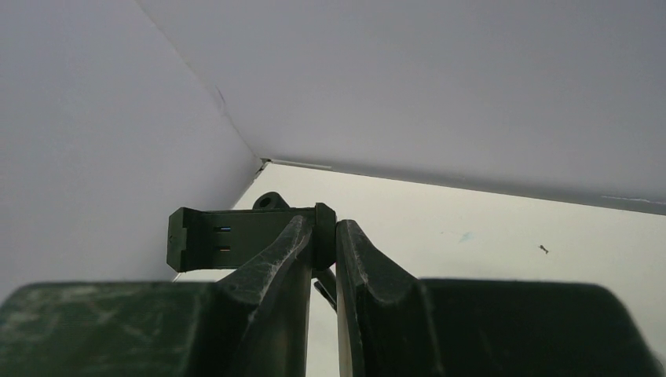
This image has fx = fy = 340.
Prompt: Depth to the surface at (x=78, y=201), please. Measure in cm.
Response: About 53 centimeters.

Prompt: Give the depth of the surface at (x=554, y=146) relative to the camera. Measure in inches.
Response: About 15 inches from the camera.

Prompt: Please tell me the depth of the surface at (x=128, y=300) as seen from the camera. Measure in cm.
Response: I'd say 3 centimeters.

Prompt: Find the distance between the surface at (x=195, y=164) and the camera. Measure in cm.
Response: Estimated at 67 centimeters.

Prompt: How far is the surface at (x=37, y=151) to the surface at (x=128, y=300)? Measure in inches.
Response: About 24 inches apart.

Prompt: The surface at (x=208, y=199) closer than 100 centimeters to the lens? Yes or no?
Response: Yes

